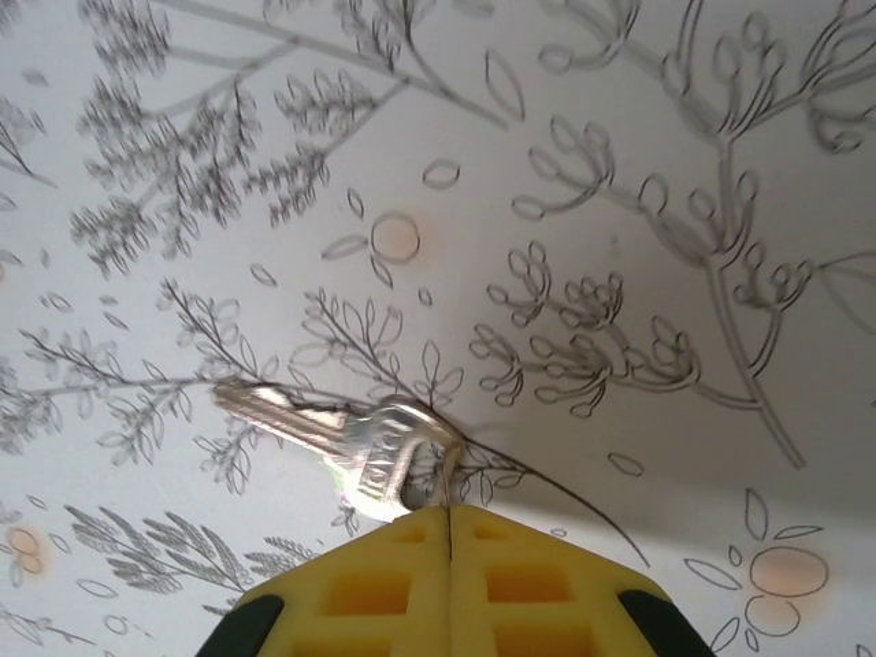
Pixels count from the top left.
Question: Please give the three-axis offset from the jaws to the small silvery key.
Answer: The small silvery key is 1.6 centimeters to the left, 0.4 centimeters up and 1.9 centimeters forward.

